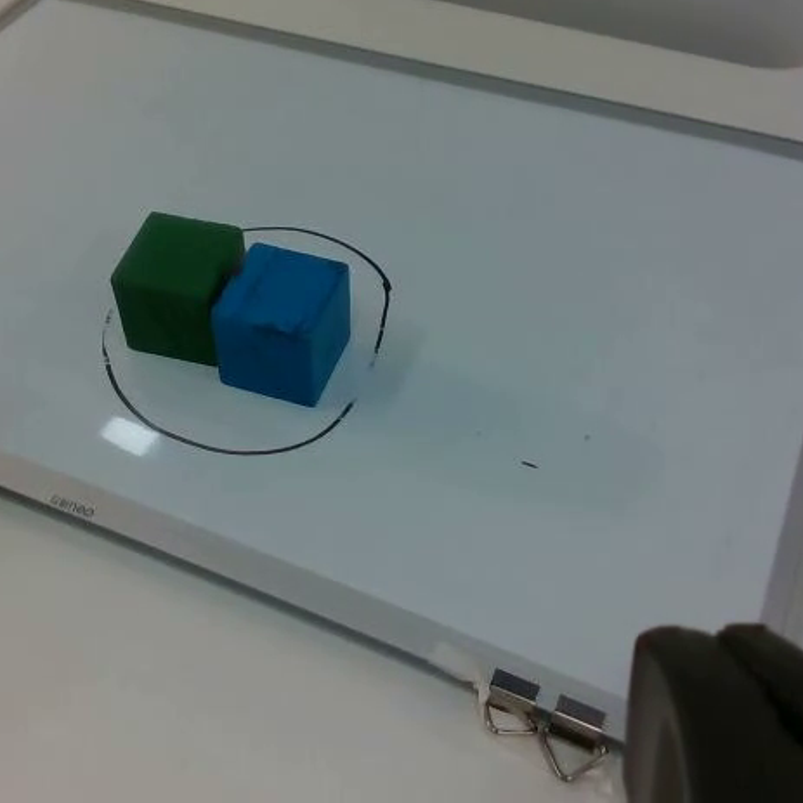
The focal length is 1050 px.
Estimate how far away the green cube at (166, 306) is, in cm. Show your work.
Physical size ≈ 6.5 cm
Opposite edges: (155, 353), (189, 220)
Apparent size = √((189 - 155)² + (353 - 220)²) = 137 px
Depth = focal length × physical size / apparent size = 1050 × 6.5 / 137 = 49.8 cm
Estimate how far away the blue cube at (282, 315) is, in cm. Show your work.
Physical size ≈ 6.7 cm
Opposite edges: (262, 394), (299, 253)
Apparent size = √((299 - 262)² + (394 - 253)²) = 146 px
Depth = focal length × physical size / apparent size = 1050 × 6.7 / 146 = 48.2 cm
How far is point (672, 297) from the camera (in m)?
0.53
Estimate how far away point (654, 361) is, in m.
0.50
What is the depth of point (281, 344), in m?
0.46
